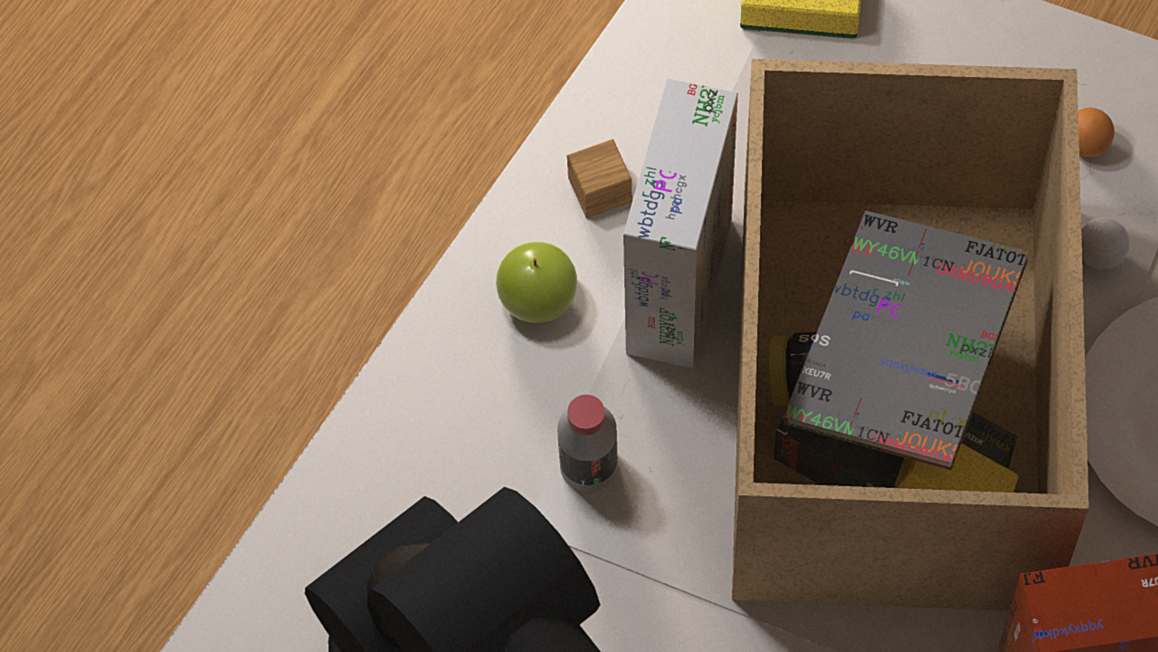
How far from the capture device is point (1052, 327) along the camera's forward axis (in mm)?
2350

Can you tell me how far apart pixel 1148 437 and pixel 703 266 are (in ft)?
1.326

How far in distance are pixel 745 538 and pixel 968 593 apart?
206 millimetres

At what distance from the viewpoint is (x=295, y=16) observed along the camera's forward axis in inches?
135.74

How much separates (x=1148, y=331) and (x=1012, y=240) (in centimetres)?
14.2

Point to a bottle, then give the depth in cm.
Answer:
(587, 445), 235.0 cm

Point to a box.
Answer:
(679, 222)

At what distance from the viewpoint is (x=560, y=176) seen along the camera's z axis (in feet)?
8.394

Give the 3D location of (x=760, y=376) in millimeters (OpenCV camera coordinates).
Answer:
(153, 42, 2464)

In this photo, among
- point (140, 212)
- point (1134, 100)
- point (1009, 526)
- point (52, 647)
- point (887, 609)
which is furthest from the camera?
point (140, 212)

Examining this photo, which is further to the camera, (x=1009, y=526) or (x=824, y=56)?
(x=824, y=56)

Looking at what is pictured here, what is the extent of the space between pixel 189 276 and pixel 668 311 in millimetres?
1048

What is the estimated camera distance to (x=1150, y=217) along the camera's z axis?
252.5 centimetres

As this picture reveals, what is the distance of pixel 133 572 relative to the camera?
314.3cm

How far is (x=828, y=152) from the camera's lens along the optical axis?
2457 millimetres

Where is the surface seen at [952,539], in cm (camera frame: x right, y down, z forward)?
(28.6, 16.3, 223.8)

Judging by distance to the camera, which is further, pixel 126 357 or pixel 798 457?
pixel 126 357

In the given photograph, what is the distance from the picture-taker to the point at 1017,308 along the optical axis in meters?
2.486

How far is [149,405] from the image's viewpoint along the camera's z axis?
10.597 feet
